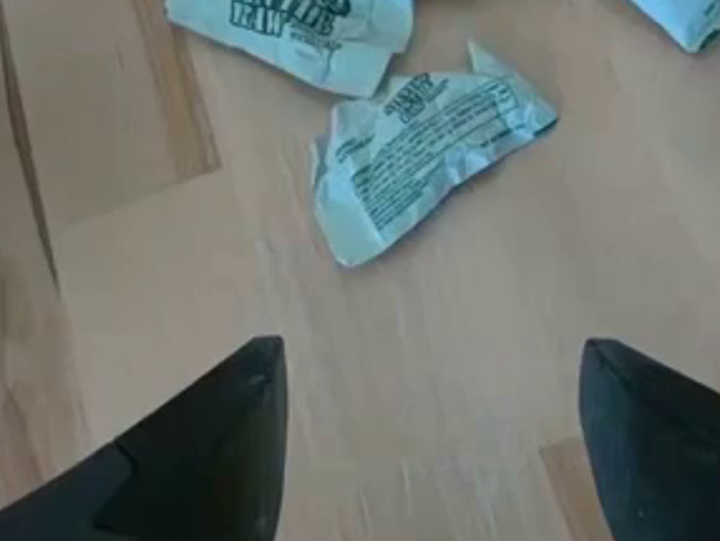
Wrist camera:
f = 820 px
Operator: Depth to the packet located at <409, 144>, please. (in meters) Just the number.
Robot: 0.170
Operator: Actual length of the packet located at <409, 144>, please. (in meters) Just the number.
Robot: 0.051
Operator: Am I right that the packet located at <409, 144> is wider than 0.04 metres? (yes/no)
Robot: no
